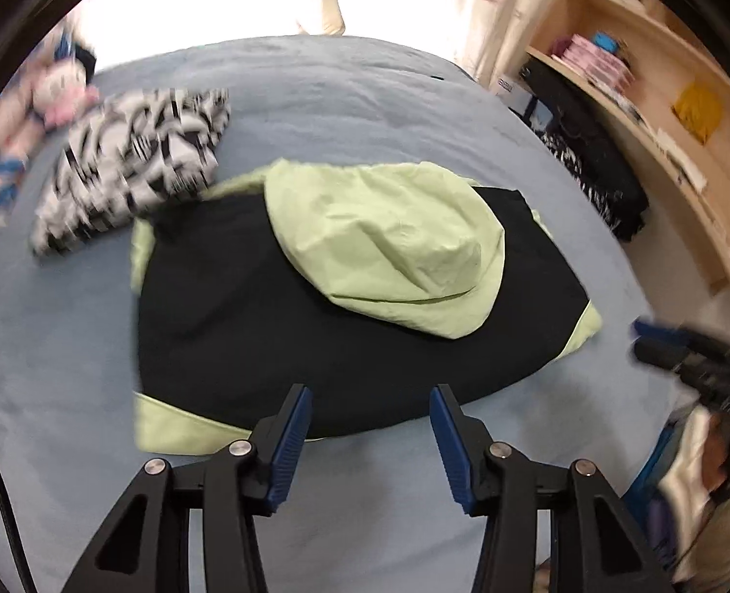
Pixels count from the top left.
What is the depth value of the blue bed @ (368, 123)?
About 49.4 cm.
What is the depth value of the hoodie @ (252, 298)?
About 26.5 cm.
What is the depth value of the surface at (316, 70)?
About 56.1 cm.
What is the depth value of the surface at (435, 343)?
About 28.9 cm.
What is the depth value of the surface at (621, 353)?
About 35.7 cm.
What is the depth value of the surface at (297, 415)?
About 10.0 cm.
